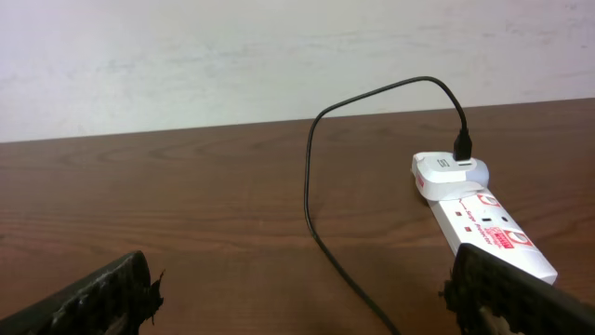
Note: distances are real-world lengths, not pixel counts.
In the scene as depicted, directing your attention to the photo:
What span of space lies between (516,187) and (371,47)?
329 millimetres

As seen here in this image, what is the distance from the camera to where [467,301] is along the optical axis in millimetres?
89

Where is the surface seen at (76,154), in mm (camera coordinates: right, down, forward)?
(-446, -24, 612)

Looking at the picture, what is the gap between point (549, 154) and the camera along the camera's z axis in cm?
40.8

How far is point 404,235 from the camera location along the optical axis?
0.32 meters

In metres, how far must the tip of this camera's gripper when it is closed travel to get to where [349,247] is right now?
0.23

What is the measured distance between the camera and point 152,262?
326 mm

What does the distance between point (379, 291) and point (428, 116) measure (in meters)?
0.38

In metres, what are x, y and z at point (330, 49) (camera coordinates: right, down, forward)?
(0.066, -0.213, 0.552)

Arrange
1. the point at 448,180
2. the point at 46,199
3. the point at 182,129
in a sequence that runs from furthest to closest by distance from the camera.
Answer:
the point at 182,129, the point at 46,199, the point at 448,180

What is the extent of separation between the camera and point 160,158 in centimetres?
53.9

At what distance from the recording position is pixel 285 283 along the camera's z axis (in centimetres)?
28.3

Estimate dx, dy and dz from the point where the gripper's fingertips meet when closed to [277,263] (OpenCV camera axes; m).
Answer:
(-0.017, 0.064, 0.209)

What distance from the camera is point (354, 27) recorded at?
52.9cm

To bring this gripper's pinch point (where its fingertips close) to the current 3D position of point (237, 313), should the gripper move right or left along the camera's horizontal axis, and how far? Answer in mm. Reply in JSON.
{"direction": "left", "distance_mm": 50}

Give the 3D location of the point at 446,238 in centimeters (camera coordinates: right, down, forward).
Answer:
(15.5, 7.4, 30.5)

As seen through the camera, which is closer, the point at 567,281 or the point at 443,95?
the point at 567,281

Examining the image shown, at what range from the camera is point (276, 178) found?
1.426 feet

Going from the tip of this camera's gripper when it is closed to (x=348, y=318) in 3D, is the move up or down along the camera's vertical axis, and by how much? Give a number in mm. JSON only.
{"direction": "down", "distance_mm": 90}

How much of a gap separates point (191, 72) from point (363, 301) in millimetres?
517

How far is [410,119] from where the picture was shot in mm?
540

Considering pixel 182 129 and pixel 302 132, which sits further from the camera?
pixel 182 129

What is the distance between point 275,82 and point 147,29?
25.4cm

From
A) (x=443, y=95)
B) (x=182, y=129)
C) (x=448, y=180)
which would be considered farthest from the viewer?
(x=182, y=129)

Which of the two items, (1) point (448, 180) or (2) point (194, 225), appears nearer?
(1) point (448, 180)

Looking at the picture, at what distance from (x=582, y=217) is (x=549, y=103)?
1.059 feet

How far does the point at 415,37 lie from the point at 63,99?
2.350 feet
